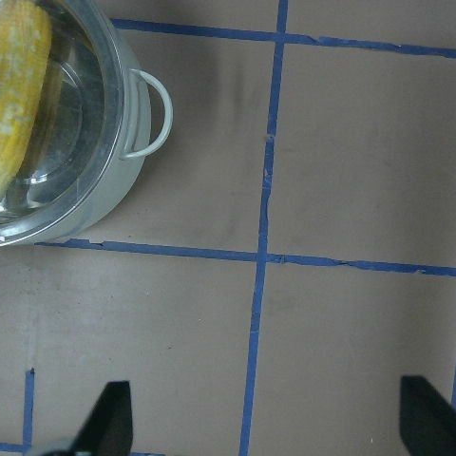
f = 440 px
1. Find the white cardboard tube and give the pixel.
No white cardboard tube in view, so I can't say.
